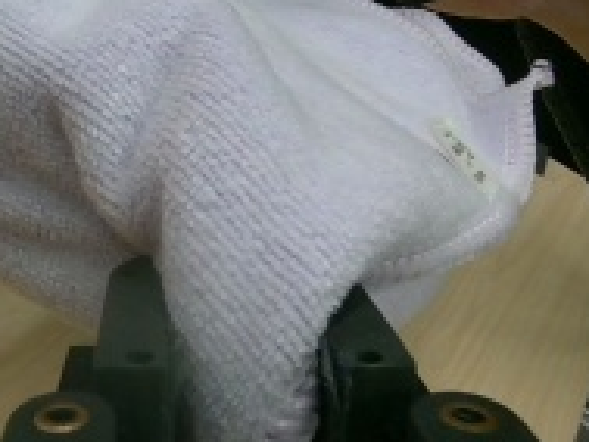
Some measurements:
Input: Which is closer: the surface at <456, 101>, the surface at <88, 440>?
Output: The surface at <88, 440>
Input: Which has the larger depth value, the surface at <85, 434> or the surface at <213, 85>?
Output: The surface at <213, 85>
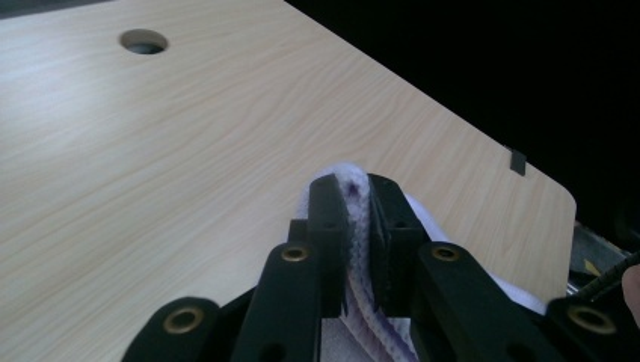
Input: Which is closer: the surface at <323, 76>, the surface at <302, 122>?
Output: The surface at <302, 122>
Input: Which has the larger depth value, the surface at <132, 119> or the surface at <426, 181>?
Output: The surface at <426, 181>
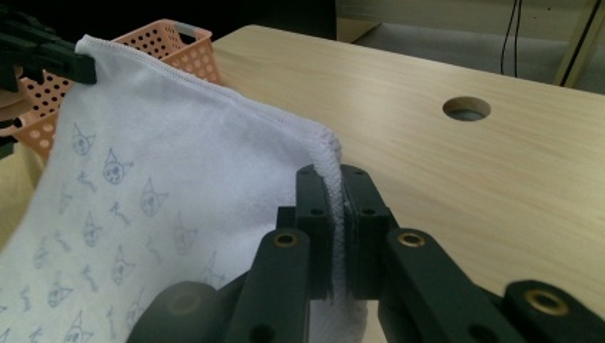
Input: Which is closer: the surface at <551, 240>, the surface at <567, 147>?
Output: The surface at <551, 240>
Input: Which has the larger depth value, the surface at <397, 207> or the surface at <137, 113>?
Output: The surface at <397, 207>
